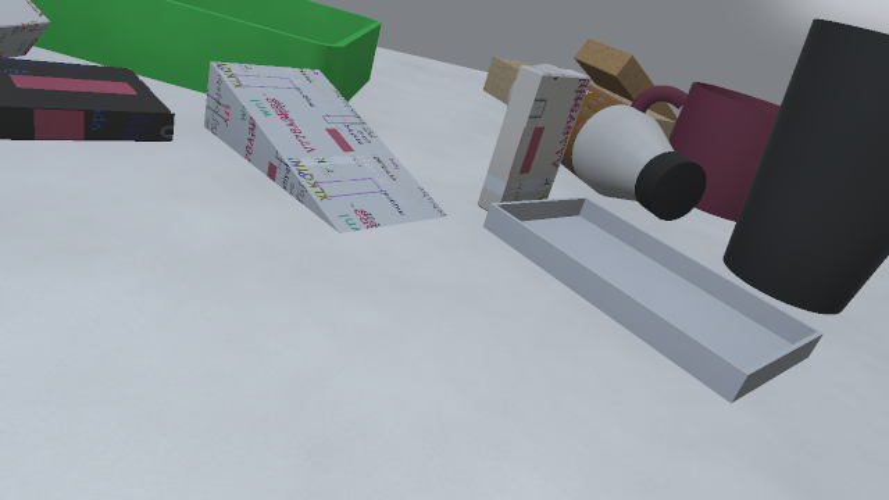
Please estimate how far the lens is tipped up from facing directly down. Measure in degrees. 65°
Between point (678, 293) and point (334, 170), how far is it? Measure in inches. 6 in
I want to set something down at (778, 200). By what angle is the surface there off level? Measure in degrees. 84°
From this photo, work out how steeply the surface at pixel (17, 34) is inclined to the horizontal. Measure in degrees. 55°
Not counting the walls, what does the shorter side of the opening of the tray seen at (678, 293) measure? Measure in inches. 2 in
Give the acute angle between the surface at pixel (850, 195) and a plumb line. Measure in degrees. 6°
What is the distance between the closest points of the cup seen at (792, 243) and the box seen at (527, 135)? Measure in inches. 3 in
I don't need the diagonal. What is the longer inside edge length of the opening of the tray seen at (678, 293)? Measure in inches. 4 in
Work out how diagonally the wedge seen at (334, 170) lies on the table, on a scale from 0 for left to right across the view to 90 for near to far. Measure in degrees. 45°
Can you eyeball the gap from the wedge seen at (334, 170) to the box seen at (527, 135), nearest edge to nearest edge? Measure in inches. 1 in
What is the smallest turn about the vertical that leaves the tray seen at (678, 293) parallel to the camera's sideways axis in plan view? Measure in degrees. 51°
